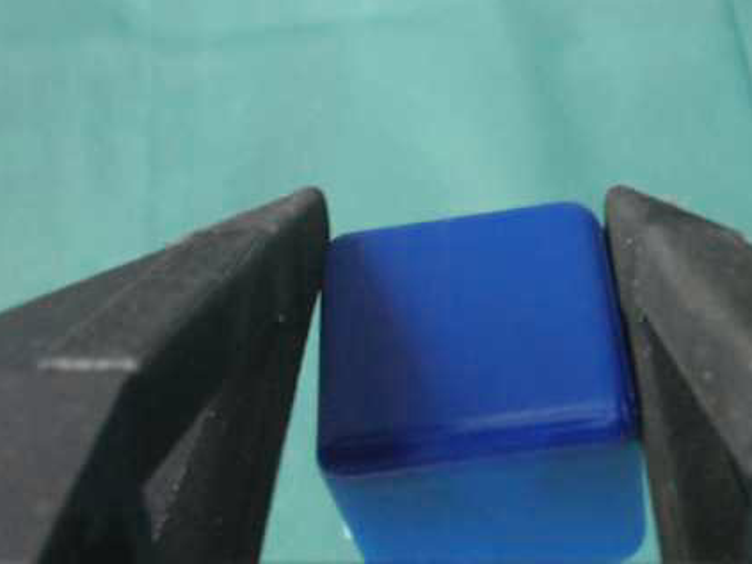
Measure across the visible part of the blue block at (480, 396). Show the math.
True span ≈ 3.4 cm
Edges: (319, 416), (629, 378)
Span in the image = sqrt((629 - 319)^2 + (416 - 378)^2) = 312 px
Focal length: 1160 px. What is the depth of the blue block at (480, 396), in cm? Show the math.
Depth = focal length * true span / span in the image = 1160 * 3.4 / 312 = 12.6 cm
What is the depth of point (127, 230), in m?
0.413
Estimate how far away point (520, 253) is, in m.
0.140
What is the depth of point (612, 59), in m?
0.446
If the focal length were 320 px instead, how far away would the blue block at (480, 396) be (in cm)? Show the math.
Depth = focal length * true span / span in the image = 320 * 3.4 / 312 = 3.5 cm
